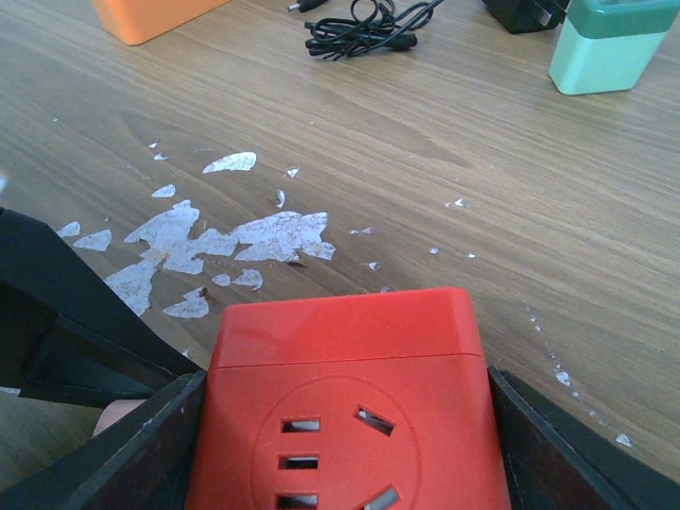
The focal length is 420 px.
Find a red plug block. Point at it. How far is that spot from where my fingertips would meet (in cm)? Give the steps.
Where the fingertips would meet: pixel (343, 399), depth ≈ 9.6 cm
Red plug block: pixel (347, 403), depth ≈ 8.0 cm
Forward = object depth − fingertip depth = 8.0 − 9.6 = -1.6 cm
Right of the fingertips ≈ 0.1 cm
Down from the fingertips ≈ -0.5 cm
Distance = √(forward² + right² + down²) = √((-1.6)² + 0.1² + (-0.5)²) = 1.7 cm
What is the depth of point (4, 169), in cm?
22.1
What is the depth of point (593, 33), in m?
0.19
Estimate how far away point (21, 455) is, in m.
0.14
